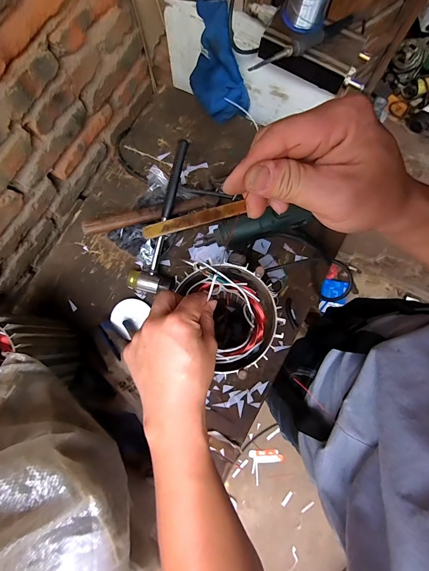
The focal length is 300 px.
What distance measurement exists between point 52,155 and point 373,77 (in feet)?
3.862

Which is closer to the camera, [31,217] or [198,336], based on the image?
[198,336]

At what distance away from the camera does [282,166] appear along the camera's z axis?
18.3 cm

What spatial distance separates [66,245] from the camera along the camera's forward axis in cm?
56.3

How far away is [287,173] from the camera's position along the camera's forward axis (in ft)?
0.600

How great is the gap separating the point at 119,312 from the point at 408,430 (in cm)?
43.4

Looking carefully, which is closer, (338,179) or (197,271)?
(338,179)

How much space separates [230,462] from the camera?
19.58 inches

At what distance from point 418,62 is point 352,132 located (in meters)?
1.456

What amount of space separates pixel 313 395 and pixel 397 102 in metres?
1.406

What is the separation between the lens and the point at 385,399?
27.8 centimetres

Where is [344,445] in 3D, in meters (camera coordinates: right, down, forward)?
(0.134, 0.165, 0.312)

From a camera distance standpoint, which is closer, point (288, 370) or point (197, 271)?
point (197, 271)

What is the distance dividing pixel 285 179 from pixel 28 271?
78.9 cm

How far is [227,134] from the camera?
0.601 m

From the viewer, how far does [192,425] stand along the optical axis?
0.841 feet

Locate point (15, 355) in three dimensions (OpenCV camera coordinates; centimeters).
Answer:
(-23.5, 8.3, 35.9)

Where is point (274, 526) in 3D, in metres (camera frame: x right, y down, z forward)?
(0.238, 0.954, 1.196)

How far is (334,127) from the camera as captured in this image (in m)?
0.172

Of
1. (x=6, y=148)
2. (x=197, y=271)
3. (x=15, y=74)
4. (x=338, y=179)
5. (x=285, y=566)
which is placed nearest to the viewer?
(x=338, y=179)

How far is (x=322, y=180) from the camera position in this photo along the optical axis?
17.8 cm

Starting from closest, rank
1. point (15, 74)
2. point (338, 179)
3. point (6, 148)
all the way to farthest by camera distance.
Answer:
point (338, 179)
point (15, 74)
point (6, 148)

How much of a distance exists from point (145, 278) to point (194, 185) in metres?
0.206
